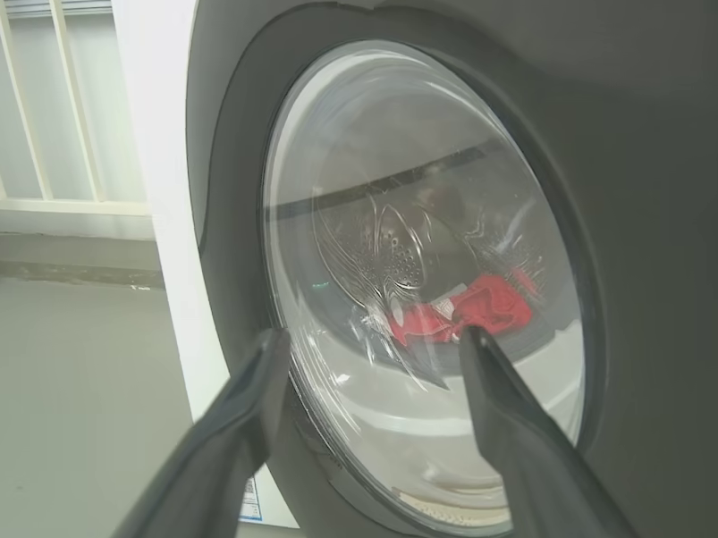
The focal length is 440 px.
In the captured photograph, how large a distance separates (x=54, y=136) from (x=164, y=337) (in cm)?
65.7

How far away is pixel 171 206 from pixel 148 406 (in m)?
0.599

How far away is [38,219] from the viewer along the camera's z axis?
142.9 centimetres

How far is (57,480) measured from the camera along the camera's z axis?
71.6cm

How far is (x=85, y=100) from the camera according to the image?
1.147 m

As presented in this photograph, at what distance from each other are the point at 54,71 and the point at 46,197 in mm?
375

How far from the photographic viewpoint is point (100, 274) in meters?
1.350

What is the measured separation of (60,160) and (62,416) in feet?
2.503

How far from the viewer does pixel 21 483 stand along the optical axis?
712 millimetres

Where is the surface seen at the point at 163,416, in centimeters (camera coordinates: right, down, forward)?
(-37.8, 28.7, 85.0)

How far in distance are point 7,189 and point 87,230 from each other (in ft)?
0.796

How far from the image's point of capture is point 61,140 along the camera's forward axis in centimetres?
121.1

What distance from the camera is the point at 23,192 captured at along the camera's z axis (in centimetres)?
129.7

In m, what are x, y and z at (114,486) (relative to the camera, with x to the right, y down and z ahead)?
(-0.397, 0.355, 0.708)

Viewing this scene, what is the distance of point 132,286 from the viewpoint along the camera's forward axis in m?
1.340

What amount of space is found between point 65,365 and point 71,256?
20.66 inches

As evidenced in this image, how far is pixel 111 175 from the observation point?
4.139 feet

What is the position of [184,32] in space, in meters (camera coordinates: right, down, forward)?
(-0.150, -0.204, 0.374)
